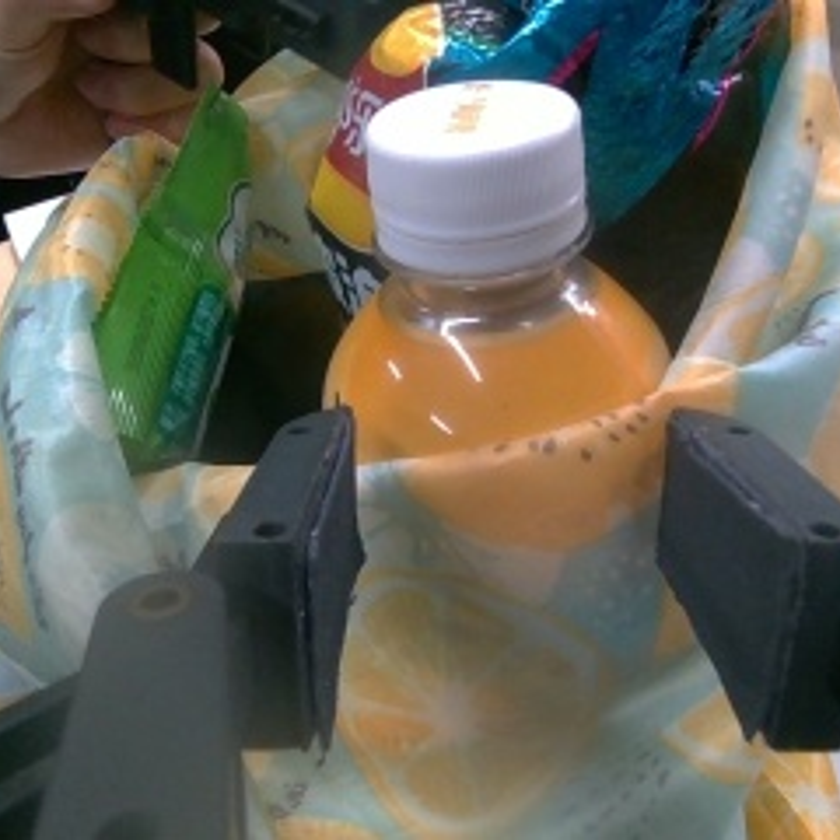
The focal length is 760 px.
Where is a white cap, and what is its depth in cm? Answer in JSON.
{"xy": [474, 141], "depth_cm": 8.6}
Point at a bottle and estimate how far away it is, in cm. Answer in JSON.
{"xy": [498, 344], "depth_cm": 10.0}
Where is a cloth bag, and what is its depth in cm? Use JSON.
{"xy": [533, 715], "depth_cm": 11.8}
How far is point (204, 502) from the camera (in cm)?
12.7
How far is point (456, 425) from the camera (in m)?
0.102
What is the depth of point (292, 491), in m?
0.081
